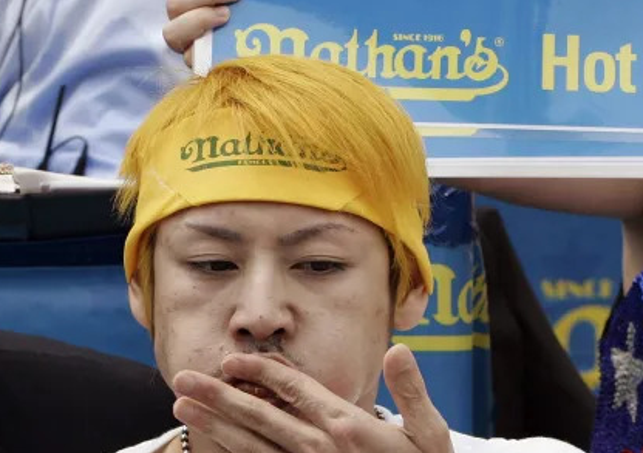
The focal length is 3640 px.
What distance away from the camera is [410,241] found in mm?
3864

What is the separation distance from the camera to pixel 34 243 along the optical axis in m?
6.12

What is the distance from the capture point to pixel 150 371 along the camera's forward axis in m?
5.49

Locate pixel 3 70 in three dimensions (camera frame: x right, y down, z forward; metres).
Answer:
(-0.64, -0.31, 7.34)

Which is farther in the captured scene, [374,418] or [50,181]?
[50,181]

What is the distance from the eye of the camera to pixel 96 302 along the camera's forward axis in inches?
242

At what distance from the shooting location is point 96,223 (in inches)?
239

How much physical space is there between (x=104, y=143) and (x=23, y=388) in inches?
64.7

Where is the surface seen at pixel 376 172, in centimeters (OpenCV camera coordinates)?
(6, -6, 379)

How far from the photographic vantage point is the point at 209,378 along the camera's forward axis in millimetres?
3429

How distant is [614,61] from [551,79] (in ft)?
0.29

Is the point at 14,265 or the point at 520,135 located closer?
the point at 520,135

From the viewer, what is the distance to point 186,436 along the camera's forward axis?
13.3 feet

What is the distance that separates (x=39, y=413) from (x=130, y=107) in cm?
175

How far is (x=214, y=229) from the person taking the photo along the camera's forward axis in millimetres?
3736

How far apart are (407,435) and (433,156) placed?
3.29 ft

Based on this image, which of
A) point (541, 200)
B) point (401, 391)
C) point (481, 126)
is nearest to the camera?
point (401, 391)

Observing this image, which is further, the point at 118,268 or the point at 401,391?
the point at 118,268

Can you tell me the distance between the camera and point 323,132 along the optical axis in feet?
12.3

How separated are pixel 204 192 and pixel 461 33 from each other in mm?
756

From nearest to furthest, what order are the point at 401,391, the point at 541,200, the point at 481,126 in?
the point at 401,391, the point at 481,126, the point at 541,200

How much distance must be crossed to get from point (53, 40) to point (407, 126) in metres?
3.37

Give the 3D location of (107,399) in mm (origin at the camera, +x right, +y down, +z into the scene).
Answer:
(-311, 251, 5283)
